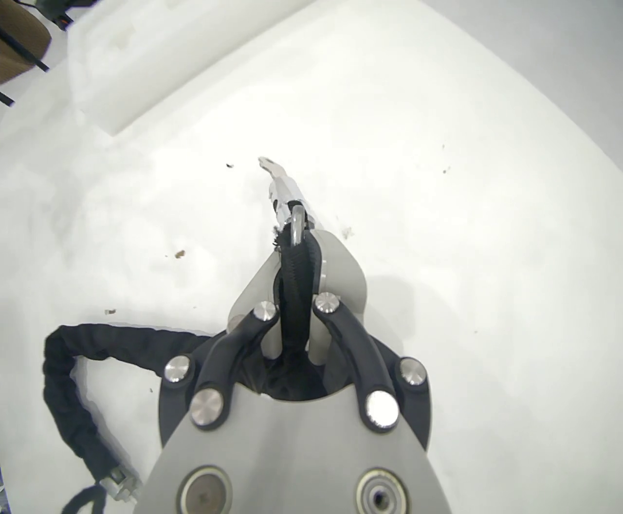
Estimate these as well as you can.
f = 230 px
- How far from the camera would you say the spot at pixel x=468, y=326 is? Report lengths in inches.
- ~5.3 inches
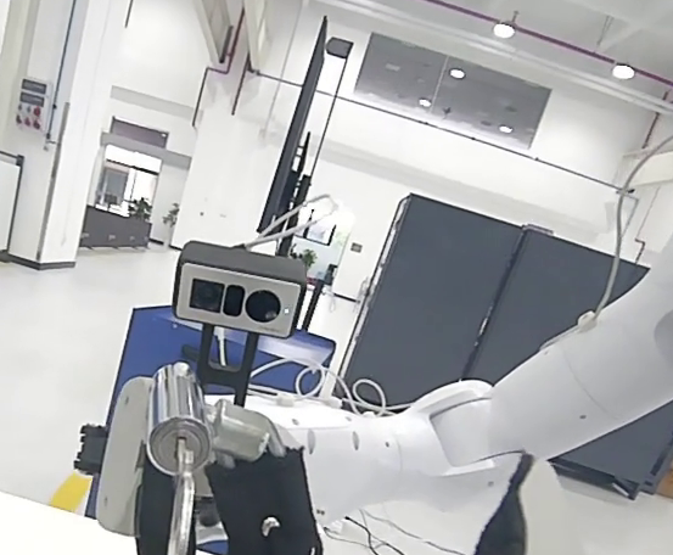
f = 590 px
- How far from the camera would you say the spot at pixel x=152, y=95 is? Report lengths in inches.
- ~286.6 inches
